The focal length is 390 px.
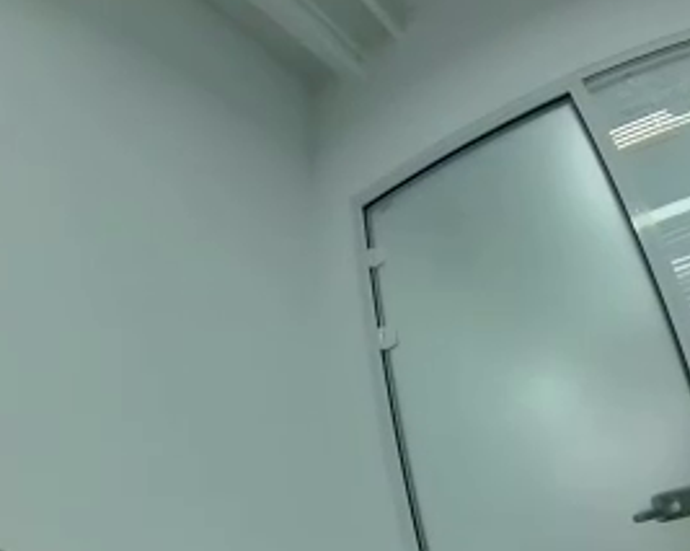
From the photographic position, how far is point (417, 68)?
175.1 centimetres

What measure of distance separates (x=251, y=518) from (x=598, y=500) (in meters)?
0.868

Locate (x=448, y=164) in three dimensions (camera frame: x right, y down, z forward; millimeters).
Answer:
(333, -395, 1381)

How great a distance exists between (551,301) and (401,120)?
3.405 feet

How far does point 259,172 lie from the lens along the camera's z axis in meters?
1.702

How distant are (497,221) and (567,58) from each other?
0.675m

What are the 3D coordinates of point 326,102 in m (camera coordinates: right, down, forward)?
(-0.129, -0.885, 2.159)

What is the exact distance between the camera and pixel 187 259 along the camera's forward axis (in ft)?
4.167

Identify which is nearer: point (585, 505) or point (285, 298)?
point (585, 505)

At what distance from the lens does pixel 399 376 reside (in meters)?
1.178

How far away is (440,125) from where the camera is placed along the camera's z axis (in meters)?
1.469

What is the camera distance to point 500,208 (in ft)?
3.787

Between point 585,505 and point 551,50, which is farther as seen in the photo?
point 551,50

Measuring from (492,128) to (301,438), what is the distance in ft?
3.799

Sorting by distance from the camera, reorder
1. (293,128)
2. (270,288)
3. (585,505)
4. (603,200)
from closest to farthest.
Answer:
1. (585,505)
2. (603,200)
3. (270,288)
4. (293,128)

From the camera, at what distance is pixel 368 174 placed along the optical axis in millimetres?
1629

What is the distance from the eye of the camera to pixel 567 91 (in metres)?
1.146

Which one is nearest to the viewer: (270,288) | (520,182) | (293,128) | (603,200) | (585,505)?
(585,505)

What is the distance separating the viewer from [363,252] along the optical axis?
1471 mm

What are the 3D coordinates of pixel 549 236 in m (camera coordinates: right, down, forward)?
(0.538, -0.133, 1.001)

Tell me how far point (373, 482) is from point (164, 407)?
0.597 m

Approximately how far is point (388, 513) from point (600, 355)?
2.432 feet
